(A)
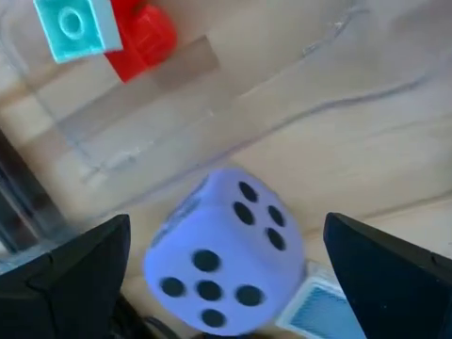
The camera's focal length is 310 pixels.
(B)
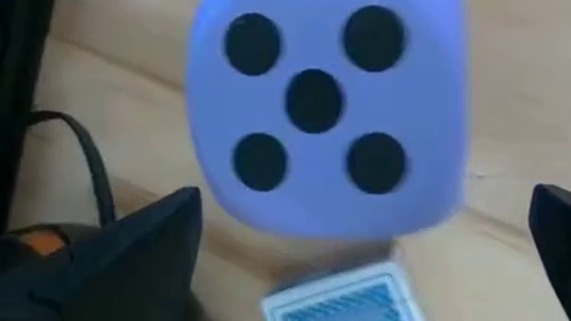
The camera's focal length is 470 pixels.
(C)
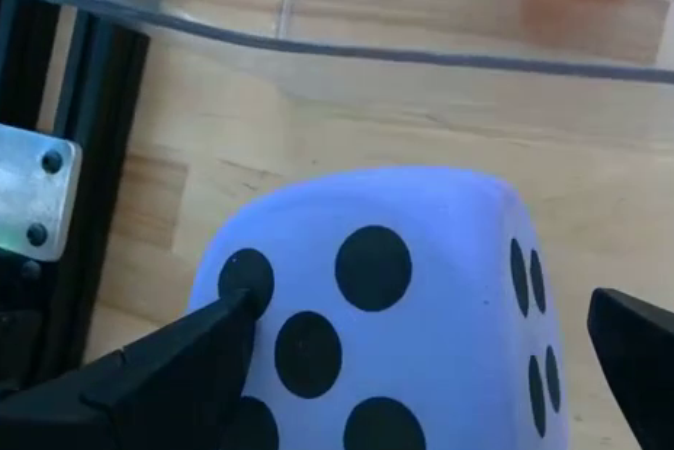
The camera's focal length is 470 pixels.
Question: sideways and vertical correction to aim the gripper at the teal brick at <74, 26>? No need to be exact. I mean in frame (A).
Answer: About 3 in left and 3 in up.

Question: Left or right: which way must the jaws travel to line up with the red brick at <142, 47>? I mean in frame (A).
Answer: I'd say left.

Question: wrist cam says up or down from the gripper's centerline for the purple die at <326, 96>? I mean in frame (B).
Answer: Looks like up.

